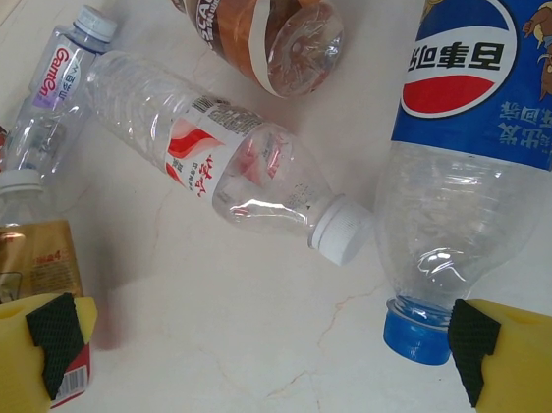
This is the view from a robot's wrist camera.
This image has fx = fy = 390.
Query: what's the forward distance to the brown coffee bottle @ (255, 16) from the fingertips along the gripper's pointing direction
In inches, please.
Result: 5.8 inches
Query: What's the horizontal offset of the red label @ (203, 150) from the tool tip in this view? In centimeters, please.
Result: left: 3.2 centimeters
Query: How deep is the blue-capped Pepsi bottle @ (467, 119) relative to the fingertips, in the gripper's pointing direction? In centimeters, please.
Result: 7.6 centimeters
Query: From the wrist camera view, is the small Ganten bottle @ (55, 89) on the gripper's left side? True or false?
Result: true
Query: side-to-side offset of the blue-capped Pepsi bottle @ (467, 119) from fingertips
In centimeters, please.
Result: right: 7.9 centimeters
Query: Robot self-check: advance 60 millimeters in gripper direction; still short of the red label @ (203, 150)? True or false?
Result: true
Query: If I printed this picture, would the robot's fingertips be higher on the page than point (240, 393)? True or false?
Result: true
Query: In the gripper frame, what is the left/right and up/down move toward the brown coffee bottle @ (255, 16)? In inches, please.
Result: left: 0.2 inches / up: 2.3 inches
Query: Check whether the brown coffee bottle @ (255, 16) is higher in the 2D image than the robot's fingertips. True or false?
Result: true
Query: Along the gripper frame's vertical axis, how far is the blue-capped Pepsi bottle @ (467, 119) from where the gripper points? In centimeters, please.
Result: up: 2.5 centimeters
